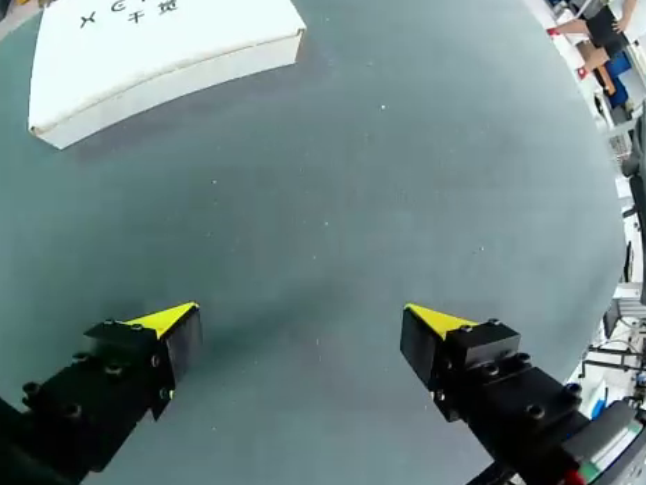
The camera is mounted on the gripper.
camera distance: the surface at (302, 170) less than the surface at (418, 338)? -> no
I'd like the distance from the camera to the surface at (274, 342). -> Close to 17.8 centimeters.
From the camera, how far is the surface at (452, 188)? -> 21.8 centimeters from the camera.
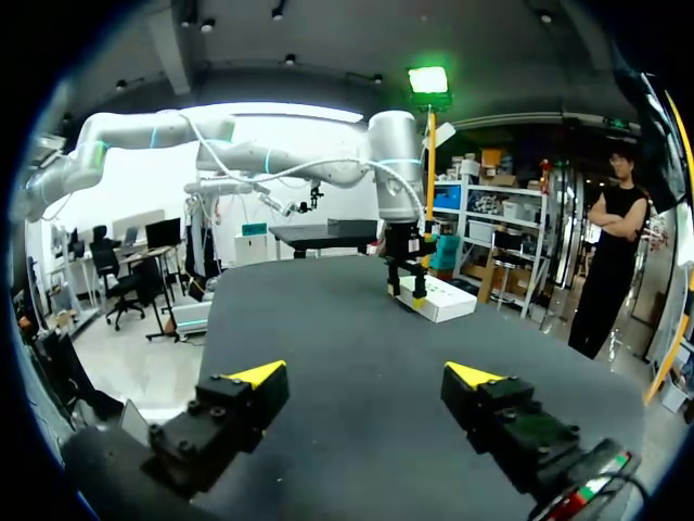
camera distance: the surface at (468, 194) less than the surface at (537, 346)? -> no
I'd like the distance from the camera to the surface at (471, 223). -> Close to 269.6 centimeters.
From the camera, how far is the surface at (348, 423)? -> 23.5 centimeters from the camera.
